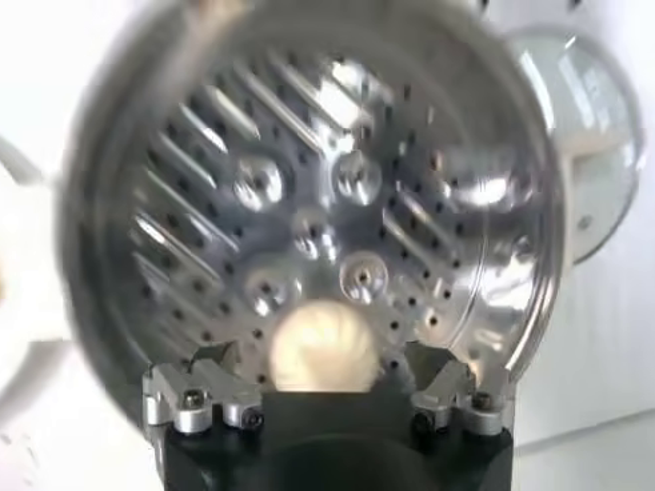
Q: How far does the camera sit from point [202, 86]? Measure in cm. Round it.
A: About 29 cm from the camera.
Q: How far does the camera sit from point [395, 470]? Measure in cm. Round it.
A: About 12 cm from the camera.
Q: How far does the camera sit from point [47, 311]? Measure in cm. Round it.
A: About 21 cm from the camera.
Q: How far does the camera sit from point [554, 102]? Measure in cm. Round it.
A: About 54 cm from the camera.
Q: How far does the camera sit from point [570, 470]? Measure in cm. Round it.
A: About 51 cm from the camera.
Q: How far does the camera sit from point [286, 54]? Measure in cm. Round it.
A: About 30 cm from the camera.
